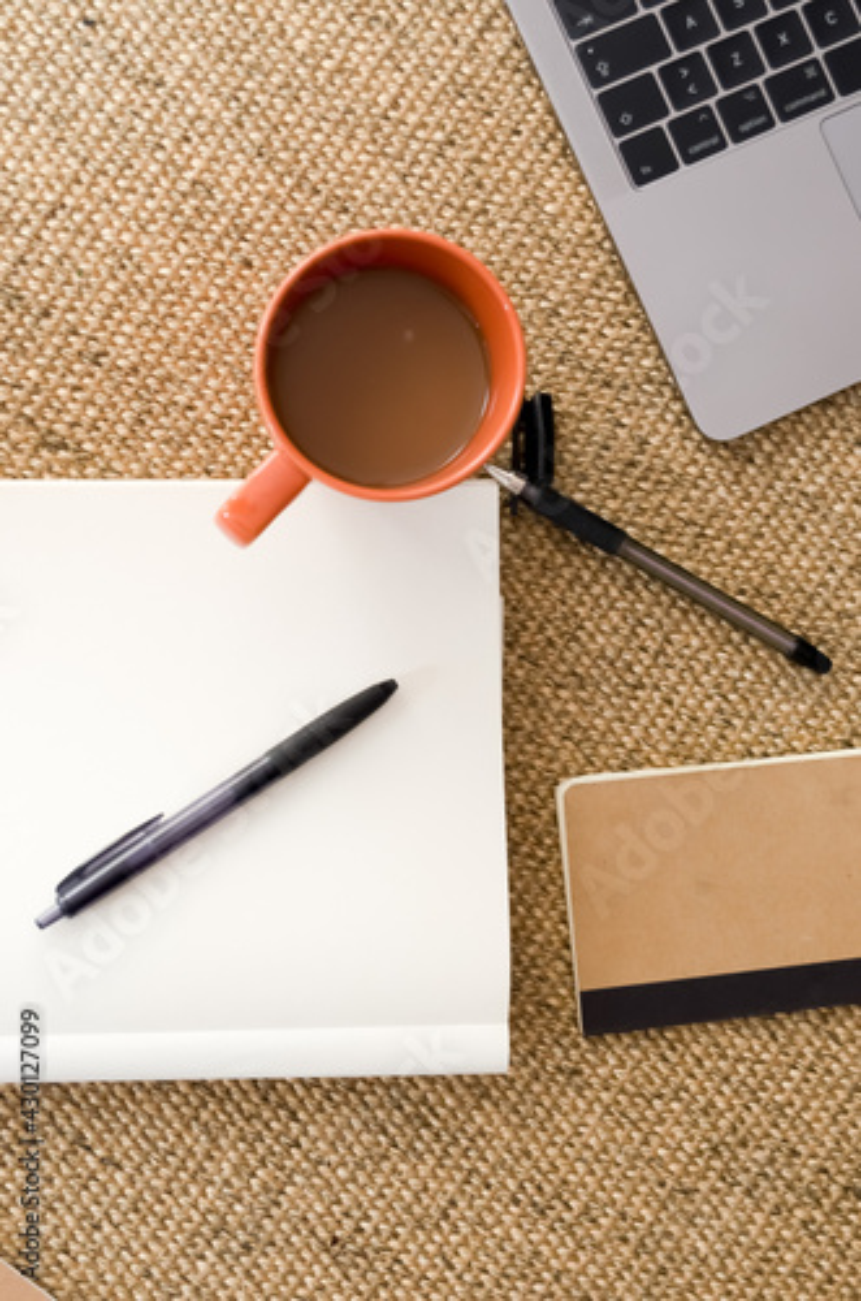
does the orange coffee mug sit further than 40 centimetres away from the lens
Yes.
Tell me if the pen cap is beyond 100 centimetres from the camera.
No.
Looking at this photo, what's the depth of the laptop key near (622,50)? Round it.
63 centimetres.
the camera and the surface at (719,74) more than 80 centimetres apart?
No.
What's the range from the camera to the black ballpoint pen near (209,807)? Round it.
62 centimetres.
